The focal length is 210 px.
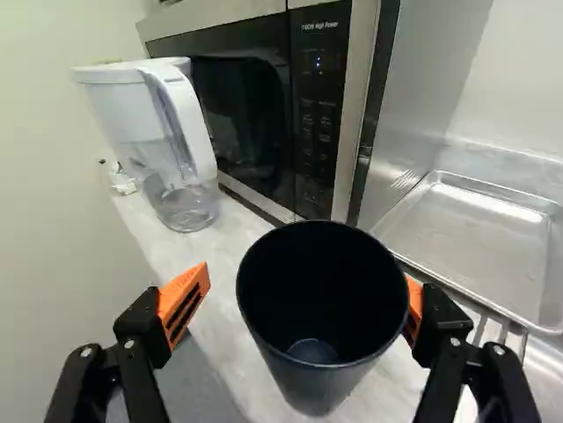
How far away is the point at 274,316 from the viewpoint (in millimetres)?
181

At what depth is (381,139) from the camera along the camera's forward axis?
222 mm

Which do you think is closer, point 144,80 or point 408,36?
point 408,36

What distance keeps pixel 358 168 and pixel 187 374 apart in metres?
1.11

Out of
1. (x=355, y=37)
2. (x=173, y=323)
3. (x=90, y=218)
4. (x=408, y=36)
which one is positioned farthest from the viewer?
(x=90, y=218)

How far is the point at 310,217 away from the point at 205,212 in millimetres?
209

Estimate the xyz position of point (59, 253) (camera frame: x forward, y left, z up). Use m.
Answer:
(0.557, 0.632, -0.089)

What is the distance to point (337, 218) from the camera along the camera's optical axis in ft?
0.86

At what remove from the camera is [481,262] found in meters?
0.31

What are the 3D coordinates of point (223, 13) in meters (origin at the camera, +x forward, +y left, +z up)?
(0.233, 0.076, 0.236)

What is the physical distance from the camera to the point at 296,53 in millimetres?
195

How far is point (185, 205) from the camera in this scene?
363 mm

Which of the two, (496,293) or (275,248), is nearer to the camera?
(275,248)

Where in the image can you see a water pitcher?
(158, 132)

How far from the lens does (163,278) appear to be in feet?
1.07

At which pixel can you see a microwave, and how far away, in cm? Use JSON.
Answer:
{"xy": [263, 106], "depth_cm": 26.5}

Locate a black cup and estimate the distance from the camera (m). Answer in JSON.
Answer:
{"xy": [318, 300], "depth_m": 0.192}

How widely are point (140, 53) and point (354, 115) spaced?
642 millimetres

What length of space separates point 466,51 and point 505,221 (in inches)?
11.78

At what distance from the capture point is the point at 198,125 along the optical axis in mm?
248
